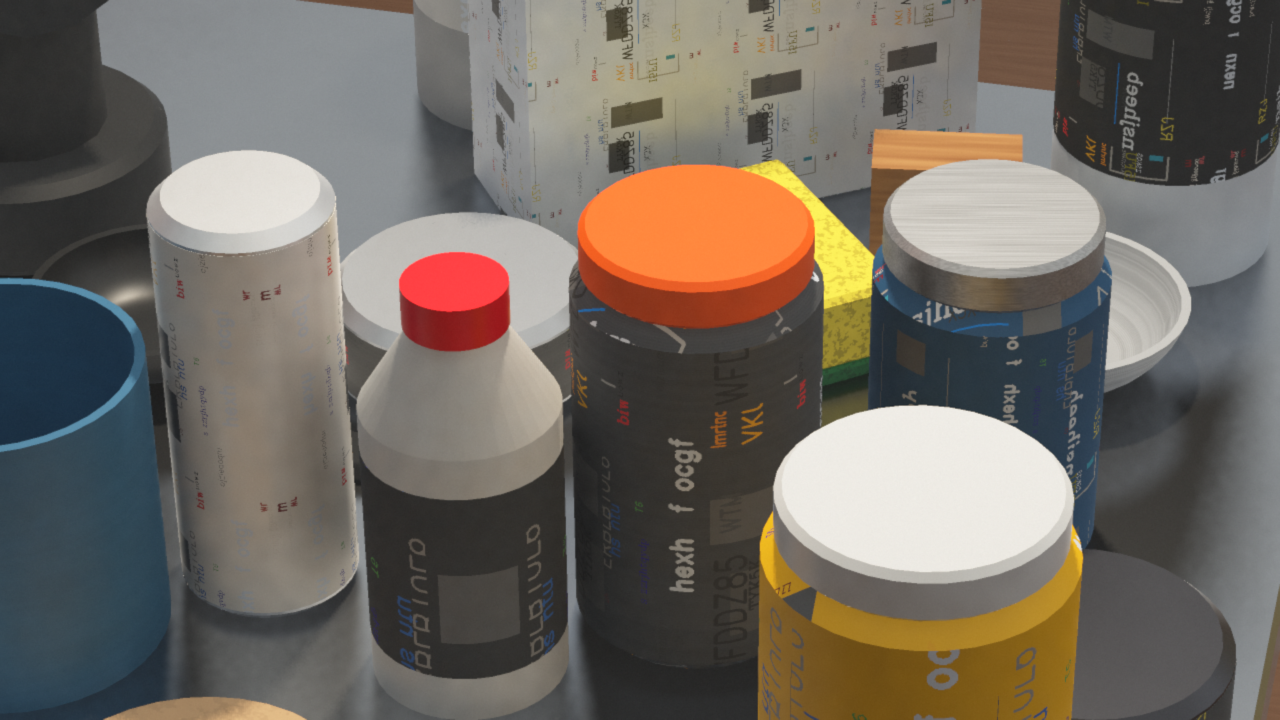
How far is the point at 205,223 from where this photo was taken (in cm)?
100.4

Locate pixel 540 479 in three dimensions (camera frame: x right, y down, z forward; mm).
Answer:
(-27, 33, 1000)

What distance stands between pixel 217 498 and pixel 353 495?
0.046 meters

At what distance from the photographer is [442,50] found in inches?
51.19

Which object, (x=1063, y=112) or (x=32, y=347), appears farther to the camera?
(x=1063, y=112)

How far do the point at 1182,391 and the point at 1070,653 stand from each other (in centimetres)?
27.7

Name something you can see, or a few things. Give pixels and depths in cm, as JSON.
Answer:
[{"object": "jar", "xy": [997, 307], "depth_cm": 102.2}]

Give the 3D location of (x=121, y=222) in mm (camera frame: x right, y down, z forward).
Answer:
(-176, -47, 1234)

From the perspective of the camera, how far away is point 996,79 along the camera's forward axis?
2.811 metres

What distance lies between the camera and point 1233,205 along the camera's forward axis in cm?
120.7

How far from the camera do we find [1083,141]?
120.5cm

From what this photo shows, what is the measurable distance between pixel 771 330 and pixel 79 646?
220mm

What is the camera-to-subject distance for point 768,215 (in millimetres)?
1005

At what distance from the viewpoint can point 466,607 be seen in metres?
1.011

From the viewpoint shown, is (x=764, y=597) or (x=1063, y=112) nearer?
(x=764, y=597)

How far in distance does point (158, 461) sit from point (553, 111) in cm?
18.1

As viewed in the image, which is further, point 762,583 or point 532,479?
point 532,479

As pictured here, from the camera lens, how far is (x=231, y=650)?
1.062 meters
